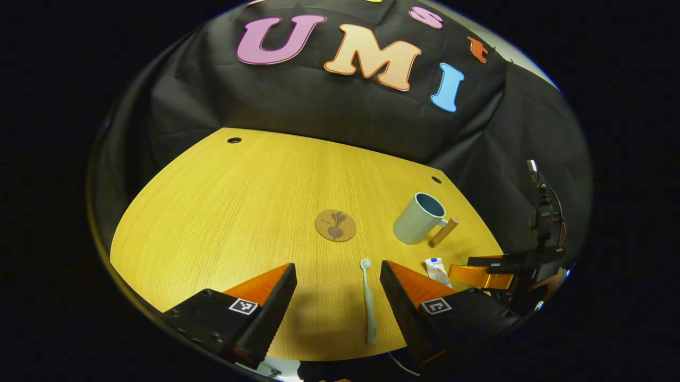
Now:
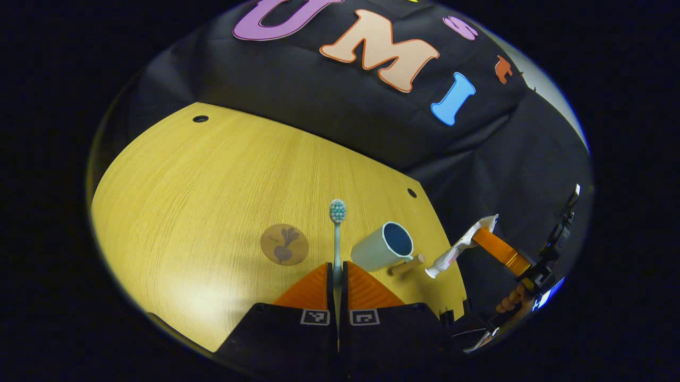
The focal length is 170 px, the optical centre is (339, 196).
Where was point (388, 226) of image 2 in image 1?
[419, 195]
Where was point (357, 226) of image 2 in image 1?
[393, 208]
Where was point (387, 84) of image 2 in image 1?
[388, 87]
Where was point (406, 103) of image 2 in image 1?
[409, 100]
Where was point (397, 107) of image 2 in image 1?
[403, 105]
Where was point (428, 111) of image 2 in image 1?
[430, 103]
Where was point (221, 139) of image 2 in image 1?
[259, 154]
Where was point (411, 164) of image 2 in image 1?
[430, 155]
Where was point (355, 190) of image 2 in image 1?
[386, 182]
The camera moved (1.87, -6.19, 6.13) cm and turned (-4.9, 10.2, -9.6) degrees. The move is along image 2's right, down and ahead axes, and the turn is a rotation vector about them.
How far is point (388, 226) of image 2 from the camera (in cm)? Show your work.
Same point in image 1: (419, 195)
Lens distortion: small
Without the rotation = (419, 195) rotated by (4.9, -10.2, 9.6) degrees = (385, 191)
Shift in y = 191 - 226 = -35 px
Pixels from centre = 191 - 196 = -5 px
Depth = (focal length × move down - pixels from centre × move ahead) / shift = (170 × (-6.19) - (-5) × 6.13) / (-35) = (-1052.3 - (-30.65)) / (-35) = -1021.65 / (-35) = 29.2 cm
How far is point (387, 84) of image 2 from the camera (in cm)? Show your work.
Same point in image 1: (388, 87)
Lens distortion: too large to triangulate
Estimated depth ≈ 42.9 cm
